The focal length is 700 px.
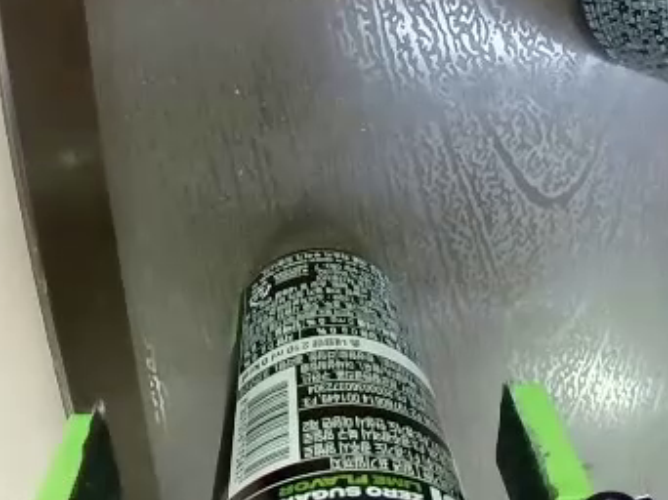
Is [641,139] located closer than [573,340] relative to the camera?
Yes

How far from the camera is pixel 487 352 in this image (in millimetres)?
236

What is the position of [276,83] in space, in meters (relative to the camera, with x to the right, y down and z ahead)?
(-0.016, -0.046, 0.191)

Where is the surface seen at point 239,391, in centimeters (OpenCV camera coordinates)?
(-2.1, 3.3, 15.9)

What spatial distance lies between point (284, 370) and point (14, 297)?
0.11 meters

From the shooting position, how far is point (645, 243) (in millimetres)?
224

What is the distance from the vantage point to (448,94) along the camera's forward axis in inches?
7.77

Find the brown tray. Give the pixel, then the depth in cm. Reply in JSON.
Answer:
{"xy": [407, 75], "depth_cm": 19.4}

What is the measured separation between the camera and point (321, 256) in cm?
20.3

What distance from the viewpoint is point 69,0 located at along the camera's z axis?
0.560 ft

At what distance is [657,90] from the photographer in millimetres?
203

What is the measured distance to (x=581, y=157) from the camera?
8.25 inches

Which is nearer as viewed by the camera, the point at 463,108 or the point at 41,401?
the point at 463,108

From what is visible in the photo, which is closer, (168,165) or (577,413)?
(168,165)

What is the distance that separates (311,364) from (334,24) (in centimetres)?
9.4

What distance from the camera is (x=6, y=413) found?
0.23 meters

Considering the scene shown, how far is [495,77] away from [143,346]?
0.14 m

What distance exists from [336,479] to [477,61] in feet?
0.42
